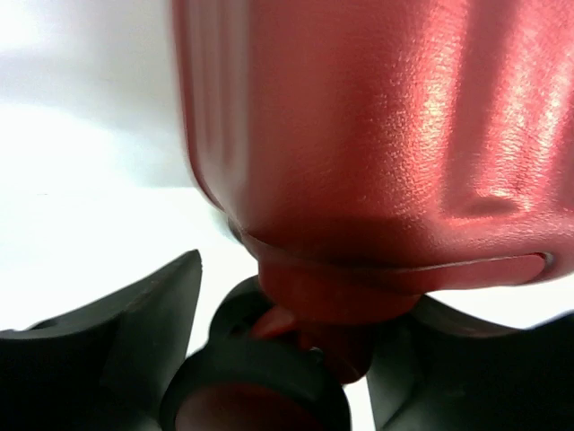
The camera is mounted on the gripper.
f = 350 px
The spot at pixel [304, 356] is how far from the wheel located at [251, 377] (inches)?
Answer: 0.6in
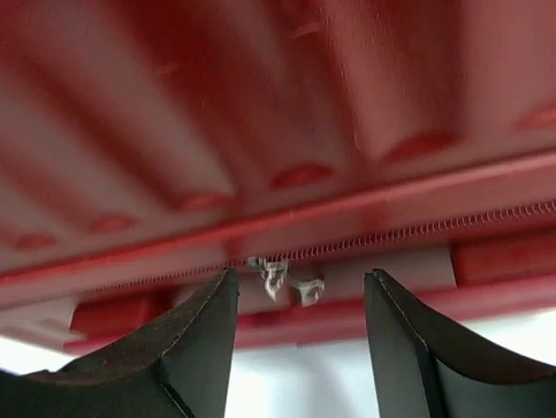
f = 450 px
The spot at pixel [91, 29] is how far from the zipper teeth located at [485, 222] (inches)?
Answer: 4.4in
